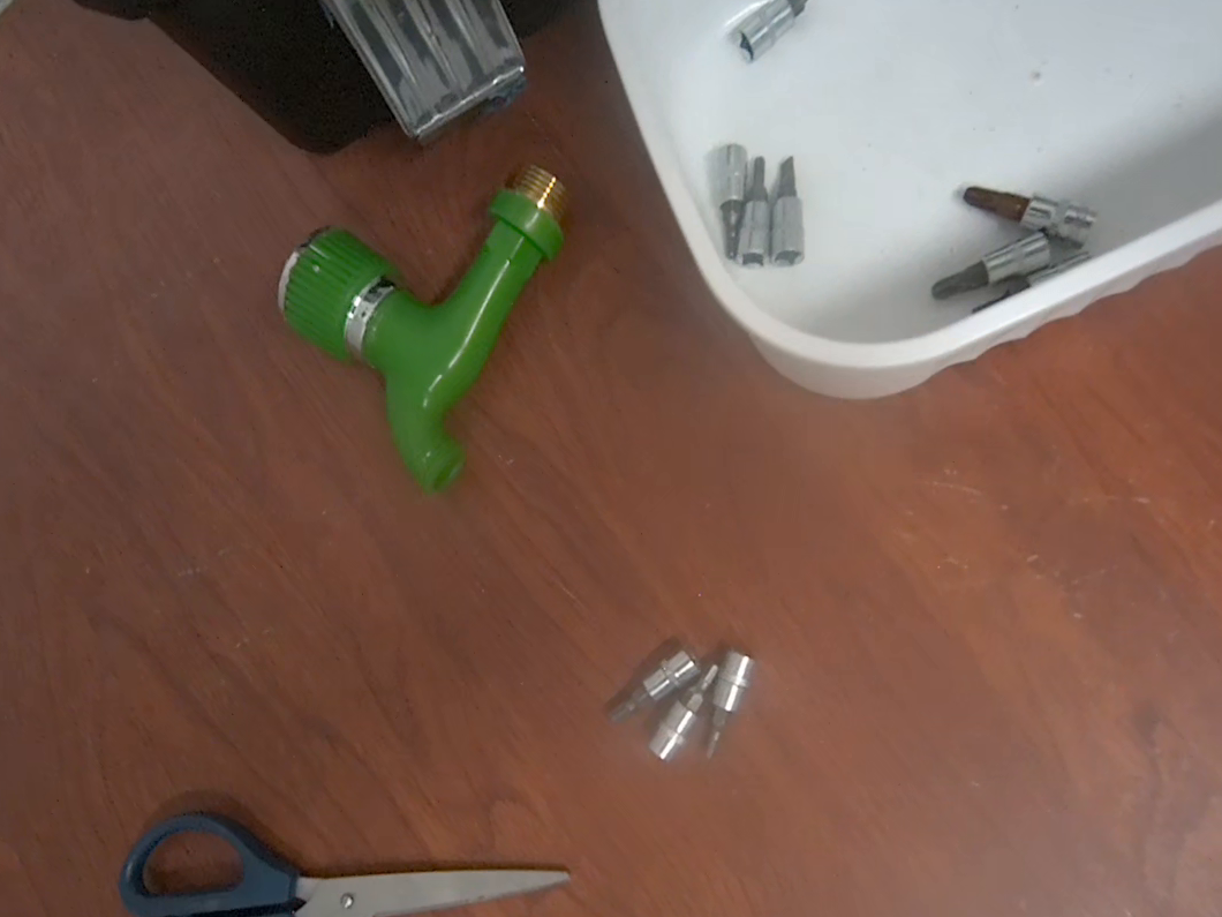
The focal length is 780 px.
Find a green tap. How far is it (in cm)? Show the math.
Pixel: (342, 298)
Edges: (300, 248), (497, 336)
Apparent size = √((497 − 300)² + (336 − 248)²) = 216 px
Physical size ≈ 7.1 cm
Distance from the camera = focal length × physical size / apparent size = 780 × 7.1 / 216 = 25.6 cm
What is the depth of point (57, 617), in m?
0.321
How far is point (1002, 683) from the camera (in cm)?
24.1
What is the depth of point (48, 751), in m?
0.315
